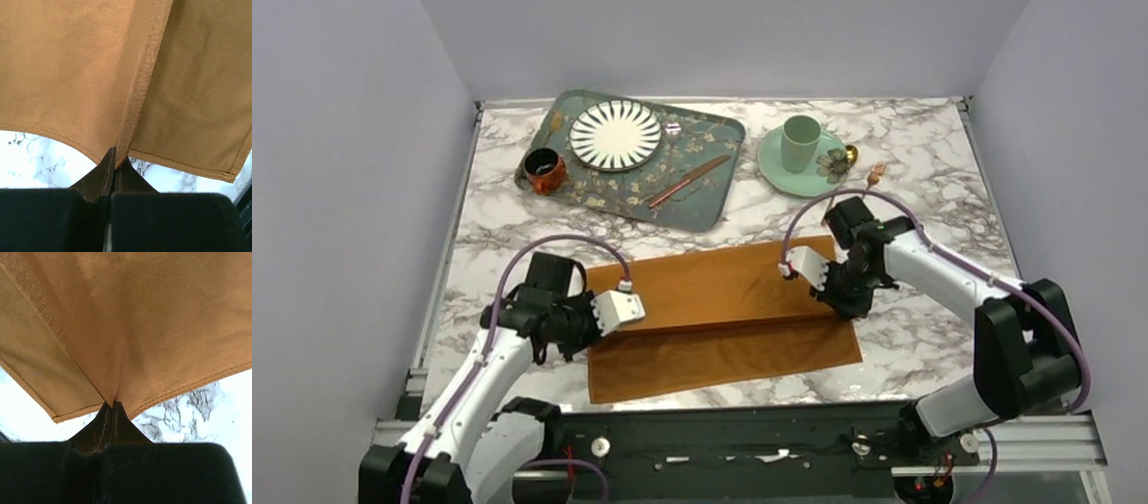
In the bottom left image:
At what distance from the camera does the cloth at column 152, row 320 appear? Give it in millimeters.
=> About 136 millimeters
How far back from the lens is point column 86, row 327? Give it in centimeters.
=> About 14.0 centimeters
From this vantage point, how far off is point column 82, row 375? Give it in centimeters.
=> About 16.6 centimeters
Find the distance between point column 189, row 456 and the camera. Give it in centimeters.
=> About 3.2 centimeters
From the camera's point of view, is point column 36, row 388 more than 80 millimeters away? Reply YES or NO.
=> YES
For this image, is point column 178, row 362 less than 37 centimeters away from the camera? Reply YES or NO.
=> YES
